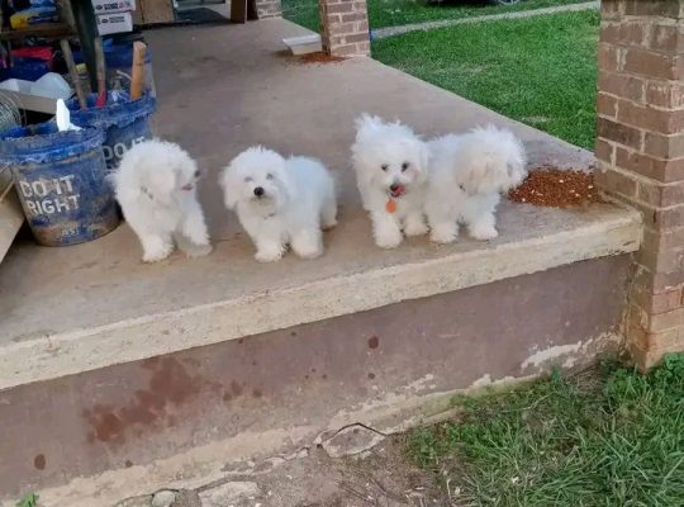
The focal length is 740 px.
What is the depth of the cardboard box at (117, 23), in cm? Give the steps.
Edge pixels: (97, 26), (132, 21)
Physical size ≈ 36.2 cm
Size in pixels = √((132 - 97)² + (26 - 21)²) = 35 px
Distance from the camera = focal length × physical size / size in pixels = 740 × 36.2 / 35 = 765.4 cm
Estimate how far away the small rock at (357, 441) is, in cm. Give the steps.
Edge pixels: (326, 452), (384, 434)
Physical size ≈ 24.2 cm
Size in pixels = √((384 - 326)² + (452 - 434)²) = 61 px
Distance from the camera = focal length × physical size / size in pixels = 740 × 24.2 / 61 = 293.6 cm
